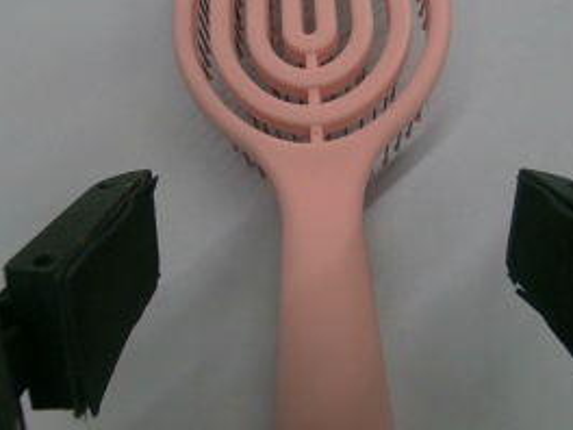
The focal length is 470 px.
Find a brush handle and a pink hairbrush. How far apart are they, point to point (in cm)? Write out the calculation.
Brush handle: at (333, 391), depth ≈ 9.5 cm
Pink hairbrush: at (309, 83), depth ≈ 12.0 cm
Difference in the image plane ≈ 6.7 cm
Depth difference = 12.0 − 9.5 = 2.5 cm
Total distance = √(difference in the image plane² + depth difference²) = √(6.7² + 2.5²) = 7.2 cm
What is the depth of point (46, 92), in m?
0.154
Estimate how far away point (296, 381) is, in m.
0.098
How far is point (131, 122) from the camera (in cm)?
15.0
